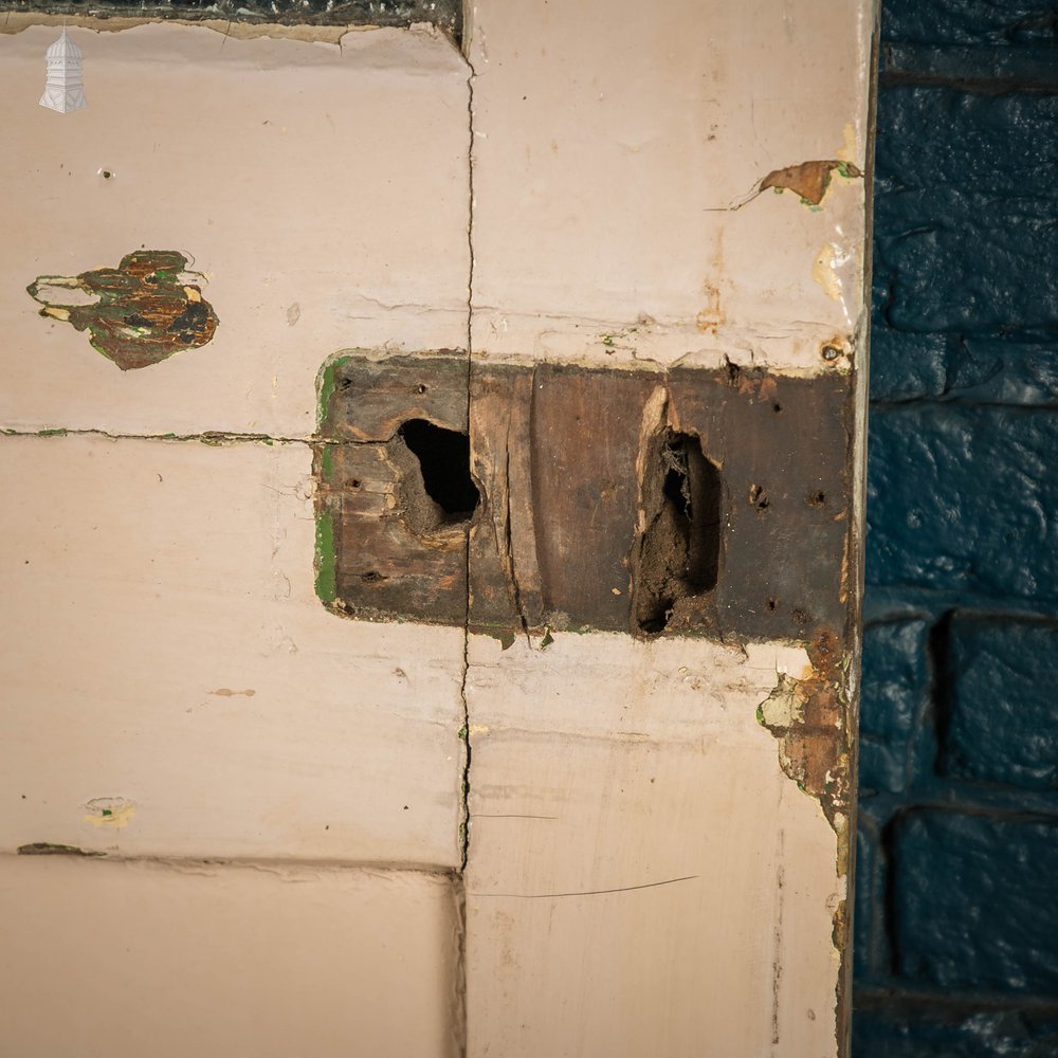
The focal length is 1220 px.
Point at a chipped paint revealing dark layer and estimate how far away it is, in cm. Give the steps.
Position in the image: (591, 497)
Edge pixels: (321, 485), (845, 510)
Size in pixels = √((845 - 321)² + (510 - 485)²) = 525 px
Physical size ≈ 15.0 cm
Distance from the camera = focal length × physical size / size in pixels = 1220 × 15.0 / 525 = 34.9 cm
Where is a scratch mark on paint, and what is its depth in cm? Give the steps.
Position in the image: (587, 891)
Edge pixels: (471, 895), (699, 876)
Size in pixels = √((699 - 471)² + (895 - 876)²) = 229 px
Physical size ≈ 6.7 cm
Distance from the camera = focal length × physical size / size in pixels = 1220 × 6.7 / 229 = 35.7 cm
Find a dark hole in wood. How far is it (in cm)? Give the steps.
Position in the image: (677, 529)
Edge pixels: (662, 631), (692, 434)
Size in pixels = √((692 - 662)² + (631 - 434)²) = 199 px
Physical size ≈ 5.8 cm
Distance from the camera = focal length × physical size / size in pixels = 1220 × 5.8 / 199 = 35.6 cm
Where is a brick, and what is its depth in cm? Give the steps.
Position in the image: (891, 700)
Edge pixels: (880, 789), (899, 622)
Size in pixels = √((899 - 880)² + (789 - 622)²) = 168 px
Physical size ≈ 6.3 cm
Distance from the camera = focal length × physical size / size in pixels = 1220 × 6.3 / 168 = 45.8 cm
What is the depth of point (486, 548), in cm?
35.1
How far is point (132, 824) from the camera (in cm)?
36.3
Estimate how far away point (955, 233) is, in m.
0.442
